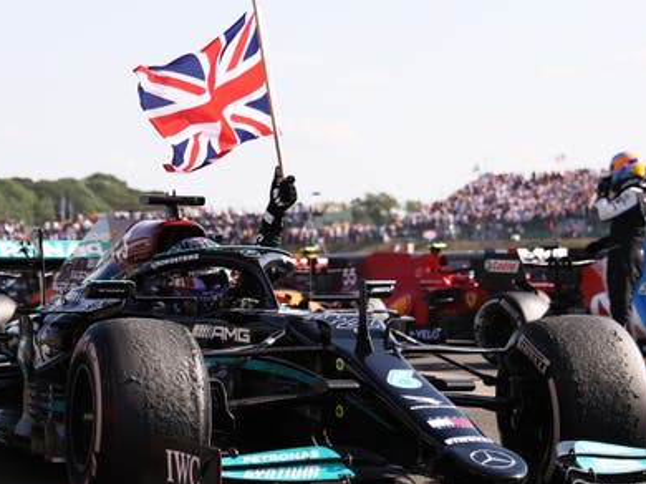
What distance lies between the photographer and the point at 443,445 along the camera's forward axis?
6.28m

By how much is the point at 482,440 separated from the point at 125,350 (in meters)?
1.50

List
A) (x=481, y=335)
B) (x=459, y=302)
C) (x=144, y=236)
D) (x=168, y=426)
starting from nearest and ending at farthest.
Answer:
(x=168, y=426) < (x=144, y=236) < (x=481, y=335) < (x=459, y=302)

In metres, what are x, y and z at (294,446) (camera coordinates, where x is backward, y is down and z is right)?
(-7.26, 0.94, -0.13)

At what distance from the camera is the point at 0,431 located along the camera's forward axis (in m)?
8.60

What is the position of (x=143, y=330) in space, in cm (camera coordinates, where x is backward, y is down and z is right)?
(-650, 37, -75)

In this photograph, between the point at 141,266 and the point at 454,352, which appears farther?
the point at 141,266

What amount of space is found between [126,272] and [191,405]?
2644 millimetres

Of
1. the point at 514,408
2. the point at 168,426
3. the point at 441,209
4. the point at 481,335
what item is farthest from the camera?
the point at 441,209

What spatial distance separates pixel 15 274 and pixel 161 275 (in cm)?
477

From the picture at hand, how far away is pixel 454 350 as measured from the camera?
7.13 meters

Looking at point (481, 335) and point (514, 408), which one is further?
point (481, 335)

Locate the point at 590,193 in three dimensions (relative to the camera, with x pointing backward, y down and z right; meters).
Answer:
(-52.65, -1.63, 8.94)

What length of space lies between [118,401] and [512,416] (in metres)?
2.05

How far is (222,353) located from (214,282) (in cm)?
179

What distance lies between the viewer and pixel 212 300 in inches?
335

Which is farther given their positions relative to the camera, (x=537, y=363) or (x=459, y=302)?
(x=459, y=302)

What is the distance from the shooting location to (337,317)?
7273 mm

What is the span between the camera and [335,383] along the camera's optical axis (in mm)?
6871

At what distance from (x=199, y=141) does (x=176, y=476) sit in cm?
969

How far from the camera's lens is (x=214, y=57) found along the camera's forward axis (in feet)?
52.2

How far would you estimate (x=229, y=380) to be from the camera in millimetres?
7371

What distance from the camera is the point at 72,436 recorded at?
22.4 feet
